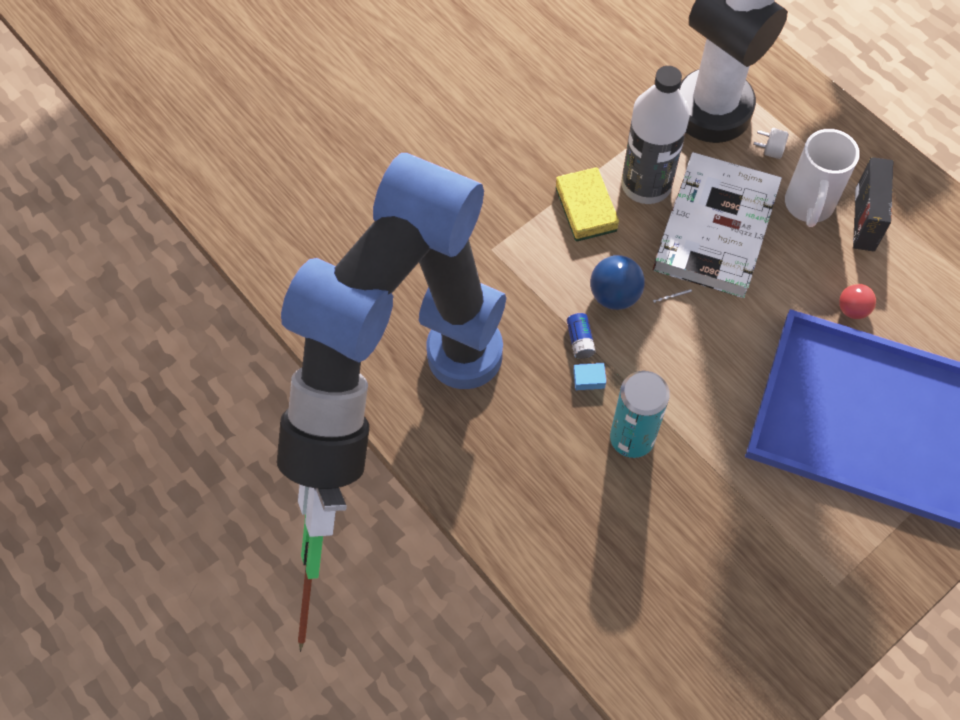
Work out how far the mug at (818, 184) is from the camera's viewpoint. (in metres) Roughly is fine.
1.4 meters
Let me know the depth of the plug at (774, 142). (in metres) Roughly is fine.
1.5 meters
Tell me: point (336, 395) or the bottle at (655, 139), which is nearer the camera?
Point (336, 395)
